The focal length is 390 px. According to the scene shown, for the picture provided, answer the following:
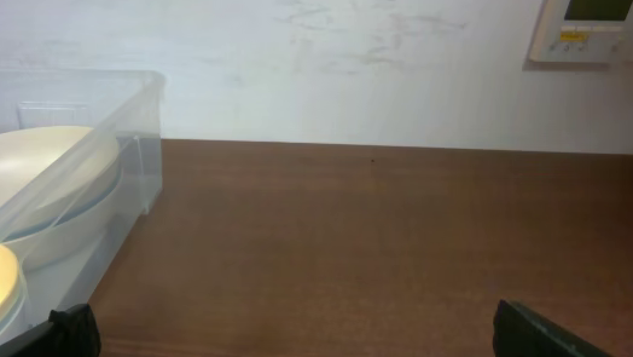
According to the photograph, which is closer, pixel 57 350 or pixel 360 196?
pixel 57 350

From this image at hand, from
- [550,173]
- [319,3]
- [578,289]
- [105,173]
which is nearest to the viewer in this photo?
[105,173]

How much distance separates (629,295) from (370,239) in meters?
0.230

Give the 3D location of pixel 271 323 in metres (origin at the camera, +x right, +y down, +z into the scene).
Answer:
(-0.036, 0.115, 0.307)

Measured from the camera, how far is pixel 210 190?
481mm

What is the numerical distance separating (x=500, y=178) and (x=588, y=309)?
0.773 ft

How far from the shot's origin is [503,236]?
1.425 ft

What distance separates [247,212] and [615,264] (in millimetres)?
377

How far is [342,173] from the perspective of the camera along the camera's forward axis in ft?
1.777

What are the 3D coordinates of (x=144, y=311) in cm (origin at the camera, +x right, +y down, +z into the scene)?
(-14.0, 10.8, 30.7)

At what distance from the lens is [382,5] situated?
530 millimetres

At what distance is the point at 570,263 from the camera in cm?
40.2

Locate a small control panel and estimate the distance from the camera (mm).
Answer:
(608, 11), 527 mm

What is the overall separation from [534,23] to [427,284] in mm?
403

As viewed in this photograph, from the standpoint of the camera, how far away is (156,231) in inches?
15.71

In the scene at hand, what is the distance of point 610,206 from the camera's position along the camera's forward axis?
0.504m

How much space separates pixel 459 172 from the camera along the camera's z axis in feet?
1.856

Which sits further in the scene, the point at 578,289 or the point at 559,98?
the point at 559,98
